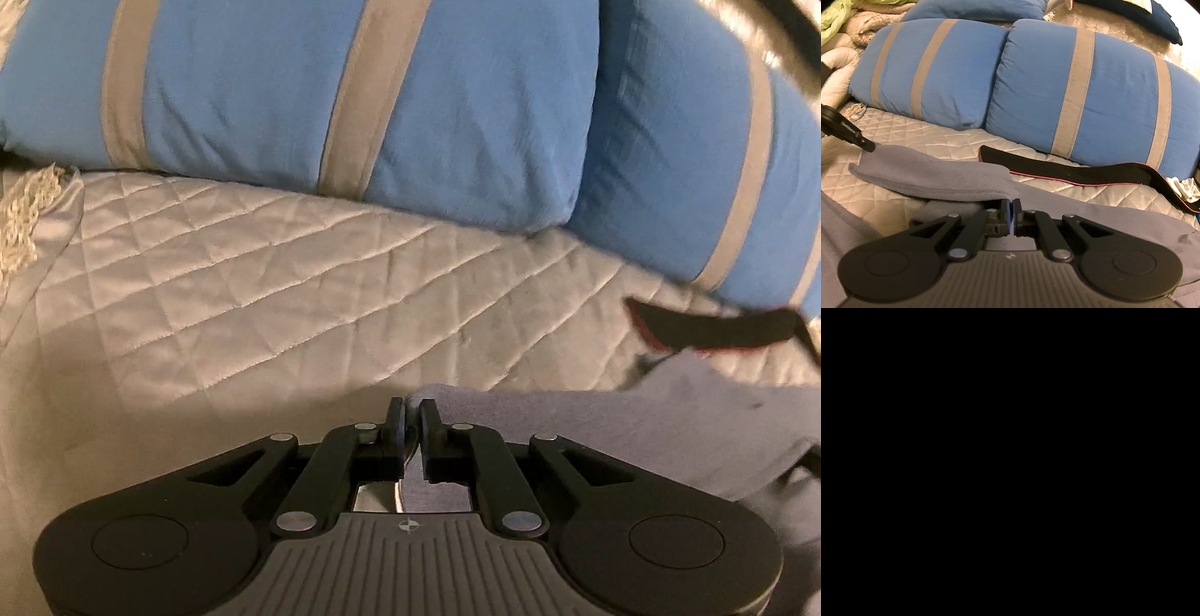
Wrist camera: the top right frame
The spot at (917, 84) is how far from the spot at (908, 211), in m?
About 0.359 m.
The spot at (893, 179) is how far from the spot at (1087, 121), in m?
About 0.343 m.
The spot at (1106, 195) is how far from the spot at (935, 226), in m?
About 0.275 m.
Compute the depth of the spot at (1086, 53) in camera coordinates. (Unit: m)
About 0.297 m.
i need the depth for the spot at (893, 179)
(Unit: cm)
About 17.9 cm.
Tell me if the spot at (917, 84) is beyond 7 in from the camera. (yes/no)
Yes.
